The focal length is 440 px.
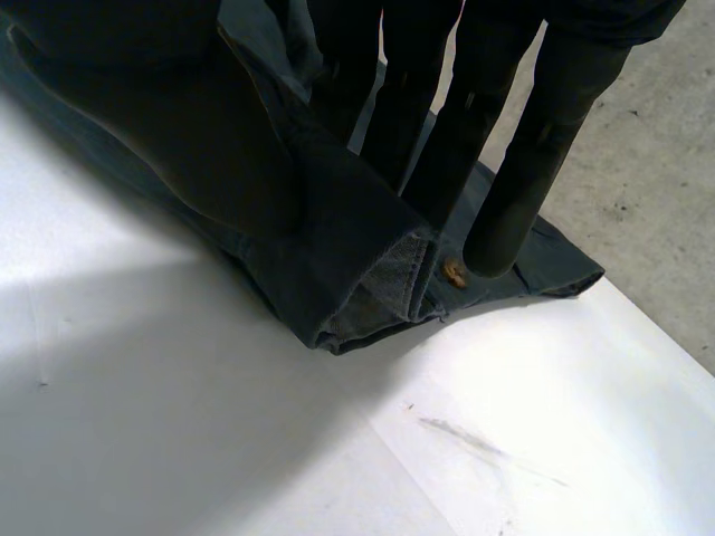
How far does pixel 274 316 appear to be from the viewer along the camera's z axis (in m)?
0.159

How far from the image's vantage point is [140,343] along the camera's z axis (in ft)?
0.403

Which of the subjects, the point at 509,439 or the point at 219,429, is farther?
the point at 509,439

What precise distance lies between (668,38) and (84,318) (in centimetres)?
65.3

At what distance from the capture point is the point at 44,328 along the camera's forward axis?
0.113 meters

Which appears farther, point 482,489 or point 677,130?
point 677,130

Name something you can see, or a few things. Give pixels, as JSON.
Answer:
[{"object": "small button", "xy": [453, 269]}]

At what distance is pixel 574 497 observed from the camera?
18.3cm

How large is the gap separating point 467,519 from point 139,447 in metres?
0.104

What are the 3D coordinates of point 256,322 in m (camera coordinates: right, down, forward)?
(-0.034, 0.020, 0.152)

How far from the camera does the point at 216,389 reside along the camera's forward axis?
12.6cm

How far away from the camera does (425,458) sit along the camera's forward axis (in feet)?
0.499

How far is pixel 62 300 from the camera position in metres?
0.121

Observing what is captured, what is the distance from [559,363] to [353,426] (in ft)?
0.595

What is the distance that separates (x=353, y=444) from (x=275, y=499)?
33mm

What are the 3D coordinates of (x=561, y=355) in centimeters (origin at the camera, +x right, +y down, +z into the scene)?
(13.5, 5.9, 28.4)

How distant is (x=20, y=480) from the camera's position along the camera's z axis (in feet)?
0.295

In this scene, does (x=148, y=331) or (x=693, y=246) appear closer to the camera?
(x=148, y=331)
